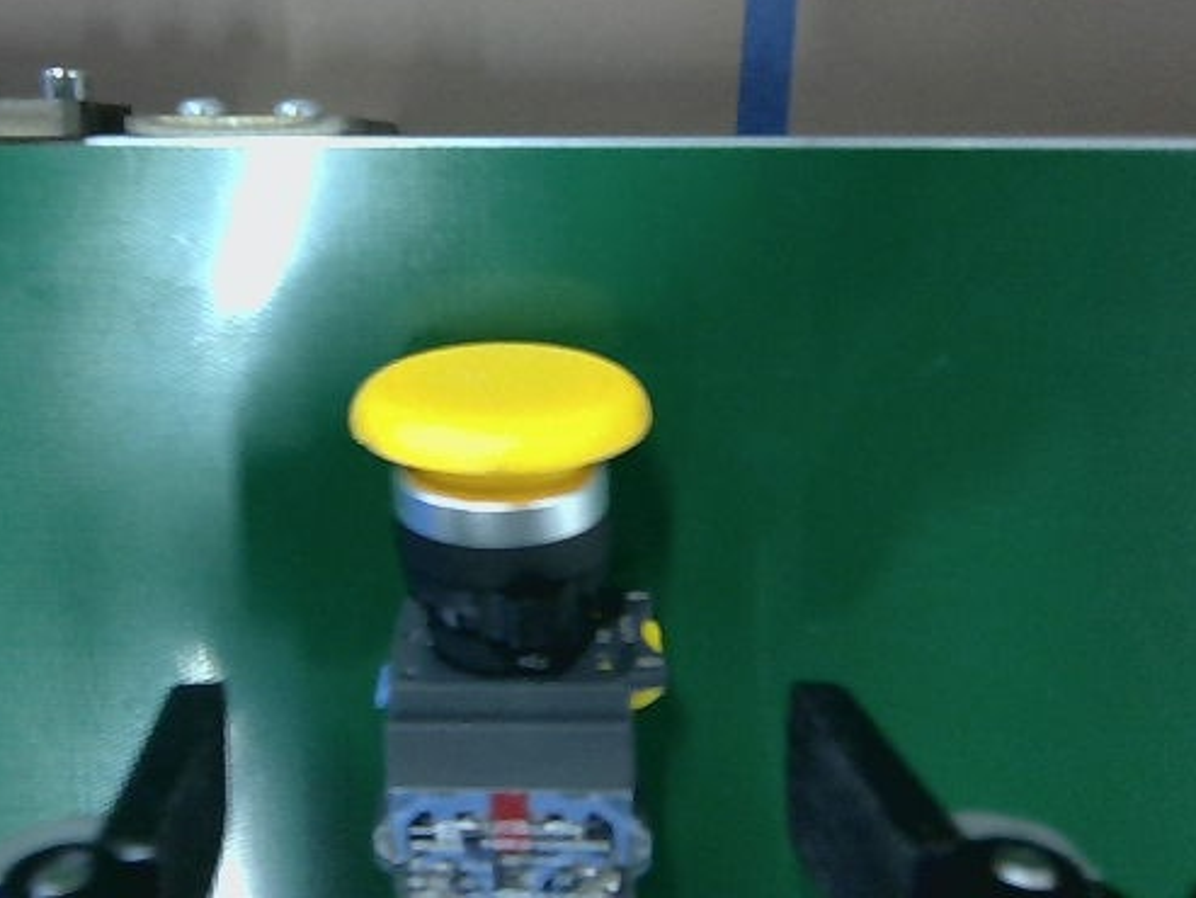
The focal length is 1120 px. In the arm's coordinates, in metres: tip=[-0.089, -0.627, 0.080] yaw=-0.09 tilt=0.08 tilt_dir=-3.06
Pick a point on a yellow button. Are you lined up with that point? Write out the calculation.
Yellow button: at (483, 418)
Where the gripper would land: (520, 723)
Gap right in the picture ≈ -0.004 m
Gap up in the picture ≈ 0.047 m
Picture right, in the arm's axes = (cos(yaw), sin(yaw)) = (cos(-0.09), sin(-0.09)) = (0.996, -0.090)
Picture up, in the arm's axes = (-sin(yaw), cos(yaw)) = (0.090, 0.996)
Move = gap right * picture right + gap up * picture up = -0.004 * (0.996, -0.090) + 0.047 * (0.090, 0.996) = (0.000, 0.047) m
Target = tip + move = (-0.089, -0.627) + (0.000, 0.047) = (-0.089, -0.580) m
Distance to move = sqrt(0.000^2 + 0.047^2) = 0.047 m
Lined up (within 0.02 m)? 0.047 >= 0.02, so no
